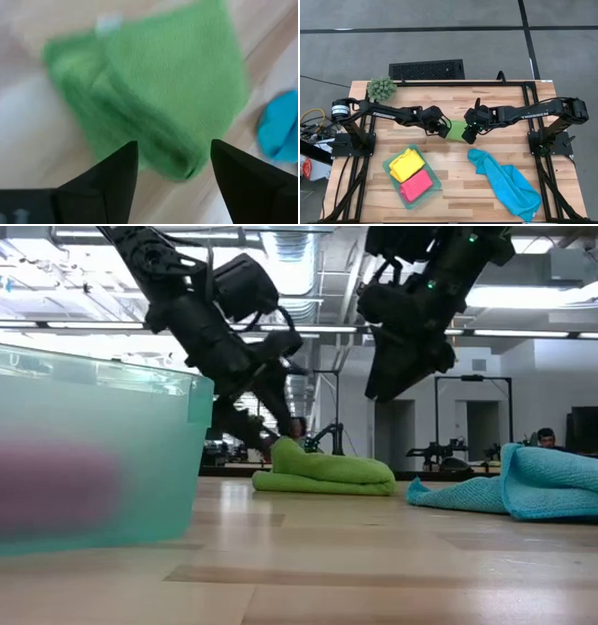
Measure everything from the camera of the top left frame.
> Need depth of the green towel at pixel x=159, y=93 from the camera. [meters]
About 0.156m
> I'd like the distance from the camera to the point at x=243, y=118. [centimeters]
About 21.9cm
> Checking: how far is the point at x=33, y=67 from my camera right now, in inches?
About 5.0in
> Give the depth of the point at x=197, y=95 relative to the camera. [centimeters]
About 17.9cm
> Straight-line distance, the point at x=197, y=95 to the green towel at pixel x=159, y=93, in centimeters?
About 4.2cm
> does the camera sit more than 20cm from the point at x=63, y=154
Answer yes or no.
No
